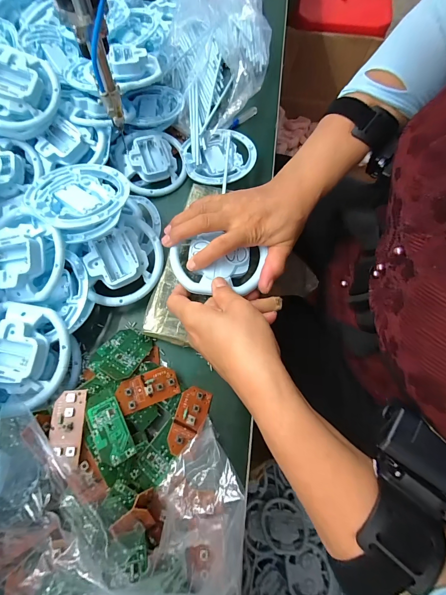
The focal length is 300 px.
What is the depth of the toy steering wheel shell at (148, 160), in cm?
41.9
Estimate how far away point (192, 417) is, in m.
0.28
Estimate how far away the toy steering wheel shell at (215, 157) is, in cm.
42.2
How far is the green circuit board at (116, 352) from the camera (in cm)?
31.0
